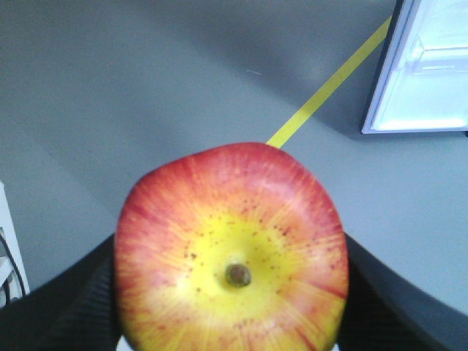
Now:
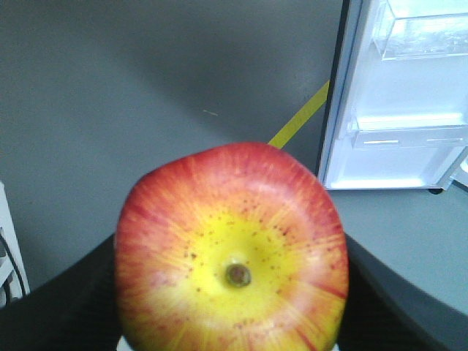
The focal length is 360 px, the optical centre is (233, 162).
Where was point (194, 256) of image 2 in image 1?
moved
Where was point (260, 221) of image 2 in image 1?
moved
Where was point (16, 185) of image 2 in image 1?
[77, 138]
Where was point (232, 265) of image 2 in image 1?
moved
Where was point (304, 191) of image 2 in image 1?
moved
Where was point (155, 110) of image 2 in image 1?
[201, 70]
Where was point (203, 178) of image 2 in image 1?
moved
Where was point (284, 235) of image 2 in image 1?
moved
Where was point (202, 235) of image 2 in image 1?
moved
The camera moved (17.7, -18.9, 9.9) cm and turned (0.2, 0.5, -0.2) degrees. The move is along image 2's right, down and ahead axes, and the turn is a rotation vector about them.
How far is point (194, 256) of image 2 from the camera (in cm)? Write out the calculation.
In image 1: it moved, so can't triangulate
Depth by eye ≈ 9.2 cm
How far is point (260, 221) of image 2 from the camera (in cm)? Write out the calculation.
In image 1: it moved, so can't triangulate
Depth by eye ≈ 9.7 cm
